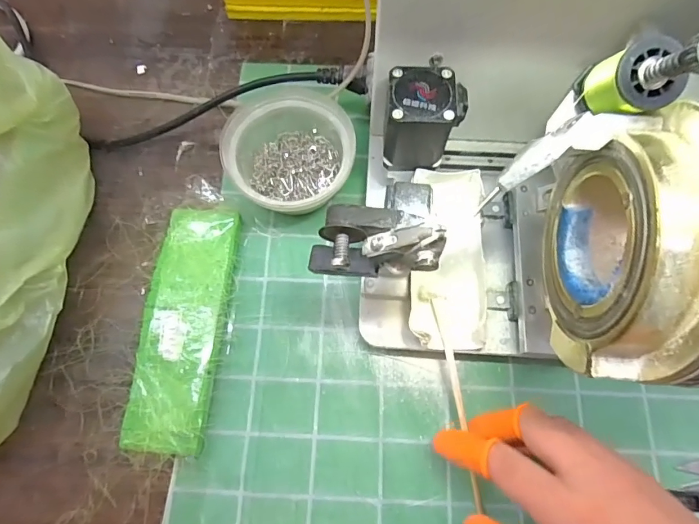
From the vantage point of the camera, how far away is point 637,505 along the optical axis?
0.212 metres

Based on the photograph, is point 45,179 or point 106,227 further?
point 106,227

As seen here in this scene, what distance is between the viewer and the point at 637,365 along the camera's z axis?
0.186 meters

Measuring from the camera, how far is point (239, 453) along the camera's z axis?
300 millimetres

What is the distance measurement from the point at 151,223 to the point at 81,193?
5.3cm

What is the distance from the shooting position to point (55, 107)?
0.316m

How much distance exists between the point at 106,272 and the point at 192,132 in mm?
142

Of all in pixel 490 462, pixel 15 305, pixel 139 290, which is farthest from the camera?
pixel 139 290

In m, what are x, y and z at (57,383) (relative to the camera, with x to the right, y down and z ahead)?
(-0.215, 0.090, 0.319)

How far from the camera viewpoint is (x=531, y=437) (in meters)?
0.251

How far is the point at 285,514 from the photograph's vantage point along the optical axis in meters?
0.290

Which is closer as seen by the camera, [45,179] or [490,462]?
[490,462]

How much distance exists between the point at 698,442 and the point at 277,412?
298 mm

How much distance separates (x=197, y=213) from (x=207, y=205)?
0.038 ft

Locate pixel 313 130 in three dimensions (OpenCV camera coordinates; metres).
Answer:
(-0.030, -0.110, 0.363)

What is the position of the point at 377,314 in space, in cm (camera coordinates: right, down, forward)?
(2.0, 3.8, 31.2)

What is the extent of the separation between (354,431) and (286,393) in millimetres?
56

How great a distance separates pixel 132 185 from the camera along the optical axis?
371 mm

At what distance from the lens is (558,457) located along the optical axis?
235 mm

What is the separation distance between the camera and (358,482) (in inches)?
11.74

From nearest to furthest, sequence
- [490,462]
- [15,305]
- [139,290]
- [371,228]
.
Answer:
1. [371,228]
2. [490,462]
3. [15,305]
4. [139,290]

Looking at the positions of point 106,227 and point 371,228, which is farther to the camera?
point 106,227

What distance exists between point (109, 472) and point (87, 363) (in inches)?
3.13
